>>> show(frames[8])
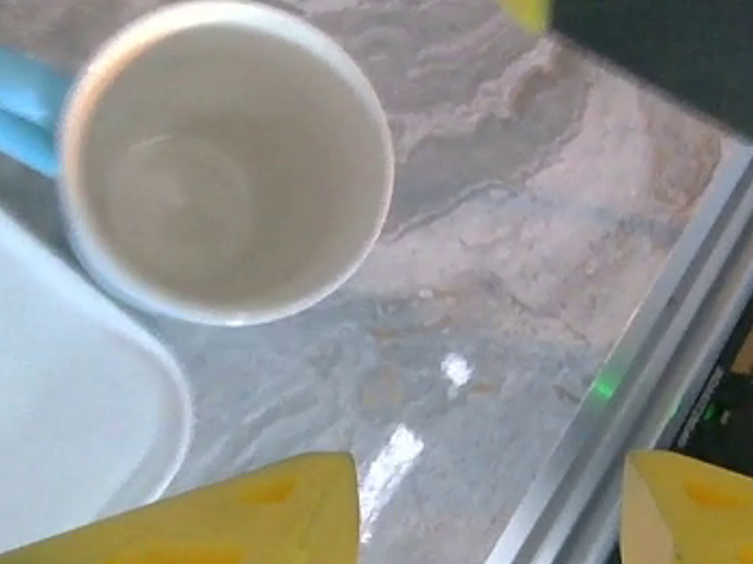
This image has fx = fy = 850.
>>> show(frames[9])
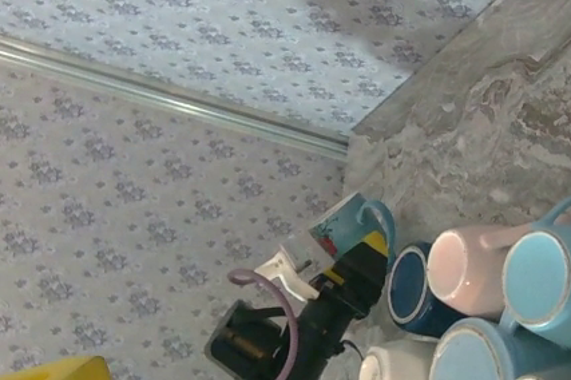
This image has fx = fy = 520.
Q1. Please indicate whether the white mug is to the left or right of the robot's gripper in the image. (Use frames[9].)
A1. right

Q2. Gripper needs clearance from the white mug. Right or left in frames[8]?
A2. right

